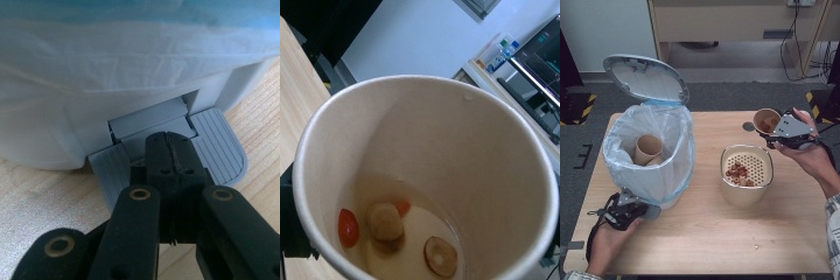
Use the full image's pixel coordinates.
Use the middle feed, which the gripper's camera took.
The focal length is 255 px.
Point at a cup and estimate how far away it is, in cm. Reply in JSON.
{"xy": [421, 175], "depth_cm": 12.7}
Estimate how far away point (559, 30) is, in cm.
147.6
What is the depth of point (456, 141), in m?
0.107
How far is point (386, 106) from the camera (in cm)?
10.1
